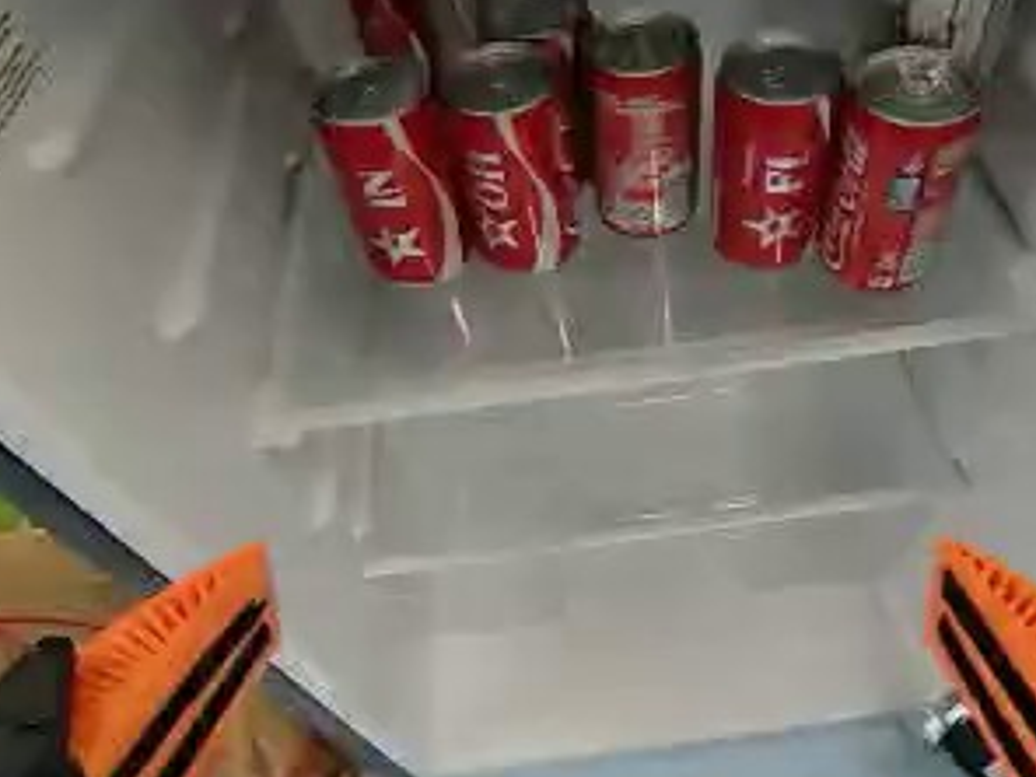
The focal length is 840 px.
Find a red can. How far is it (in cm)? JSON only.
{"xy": [376, 117], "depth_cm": 36.2}
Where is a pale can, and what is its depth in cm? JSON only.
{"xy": [775, 82], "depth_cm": 35.9}
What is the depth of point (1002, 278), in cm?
41.3
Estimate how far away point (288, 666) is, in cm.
42.3
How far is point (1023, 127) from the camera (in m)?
0.411
